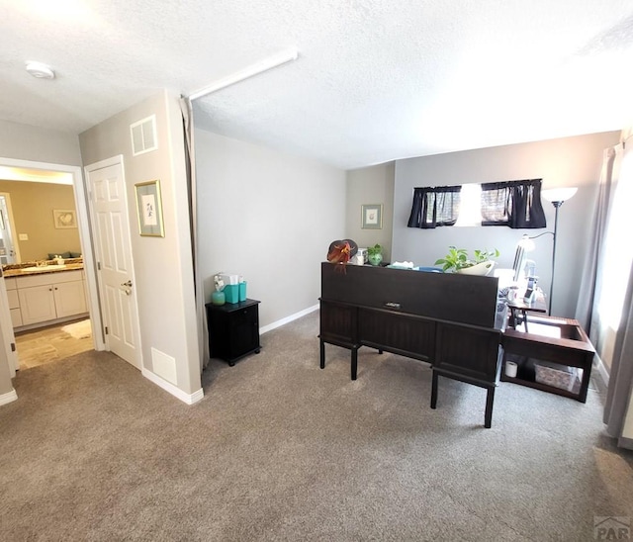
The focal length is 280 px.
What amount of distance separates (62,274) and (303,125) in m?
4.07

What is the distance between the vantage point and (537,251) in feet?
11.7

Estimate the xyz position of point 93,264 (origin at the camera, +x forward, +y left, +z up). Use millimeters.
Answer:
(3111, 2515, 72)

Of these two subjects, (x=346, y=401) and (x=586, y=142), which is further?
(x=586, y=142)

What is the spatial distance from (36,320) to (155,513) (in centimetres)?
394

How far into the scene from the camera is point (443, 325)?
6.89 ft

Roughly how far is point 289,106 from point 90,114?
1710 mm

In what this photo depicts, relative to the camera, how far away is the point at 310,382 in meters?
2.65

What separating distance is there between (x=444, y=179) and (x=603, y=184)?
1.69m

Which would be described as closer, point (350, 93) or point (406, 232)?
point (350, 93)

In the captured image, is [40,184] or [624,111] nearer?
[624,111]

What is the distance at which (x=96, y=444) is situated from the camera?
6.23 feet

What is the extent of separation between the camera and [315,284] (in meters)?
4.82

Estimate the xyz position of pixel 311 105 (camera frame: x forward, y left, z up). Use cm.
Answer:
(230, 5, 138)

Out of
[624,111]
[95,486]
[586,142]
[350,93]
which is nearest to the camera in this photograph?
[95,486]

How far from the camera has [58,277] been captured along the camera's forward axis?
3.99 m

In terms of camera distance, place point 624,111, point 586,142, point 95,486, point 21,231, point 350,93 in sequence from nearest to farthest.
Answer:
point 95,486
point 350,93
point 624,111
point 586,142
point 21,231

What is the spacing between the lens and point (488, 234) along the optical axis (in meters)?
3.86

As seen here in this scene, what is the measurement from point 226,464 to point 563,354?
2.77 meters

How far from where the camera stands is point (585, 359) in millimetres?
2256

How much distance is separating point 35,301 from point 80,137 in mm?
2488

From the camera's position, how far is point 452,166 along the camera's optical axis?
402 cm

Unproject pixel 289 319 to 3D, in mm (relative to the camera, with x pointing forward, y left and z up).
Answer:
(4305, 424, -764)
